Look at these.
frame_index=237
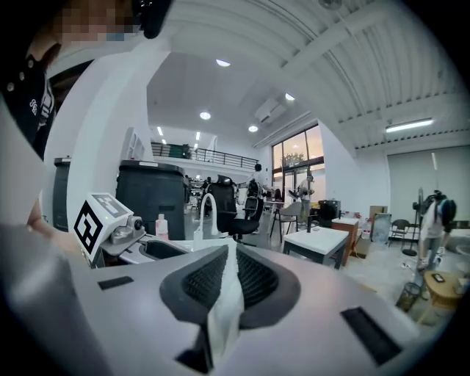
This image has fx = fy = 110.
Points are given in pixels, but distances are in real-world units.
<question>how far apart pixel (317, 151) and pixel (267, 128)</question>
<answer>3.42 meters.</answer>
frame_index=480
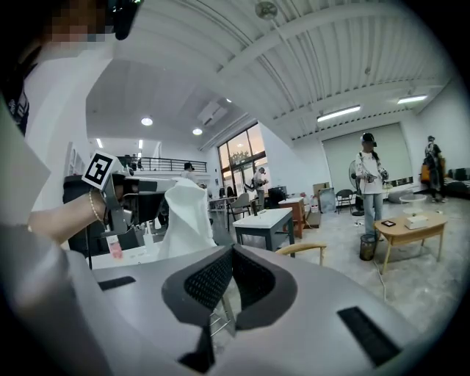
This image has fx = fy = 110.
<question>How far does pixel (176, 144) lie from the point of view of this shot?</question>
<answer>6.04 meters.</answer>
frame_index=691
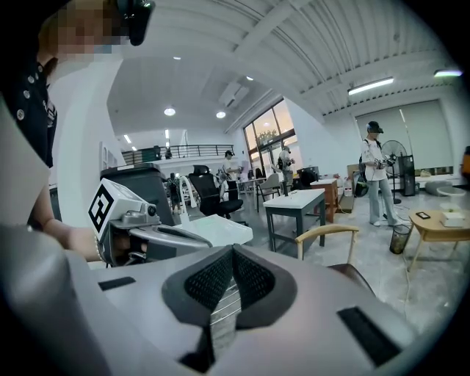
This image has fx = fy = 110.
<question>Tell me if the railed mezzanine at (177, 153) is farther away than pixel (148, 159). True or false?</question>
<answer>True.</answer>
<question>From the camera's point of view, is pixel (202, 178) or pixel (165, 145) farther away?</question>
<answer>Pixel (165, 145).</answer>
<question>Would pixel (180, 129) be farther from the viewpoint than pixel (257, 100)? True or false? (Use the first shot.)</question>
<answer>True.</answer>
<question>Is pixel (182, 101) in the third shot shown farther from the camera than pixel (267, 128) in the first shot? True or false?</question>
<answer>False.</answer>
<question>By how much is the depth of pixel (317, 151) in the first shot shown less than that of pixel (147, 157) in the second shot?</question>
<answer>0.77 meters.</answer>
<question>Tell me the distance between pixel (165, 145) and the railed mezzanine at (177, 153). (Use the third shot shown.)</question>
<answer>0.82 meters.</answer>
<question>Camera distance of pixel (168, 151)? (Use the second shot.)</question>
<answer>5.76 meters.</answer>
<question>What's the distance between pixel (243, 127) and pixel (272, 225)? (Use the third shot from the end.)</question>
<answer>6.48 meters.</answer>
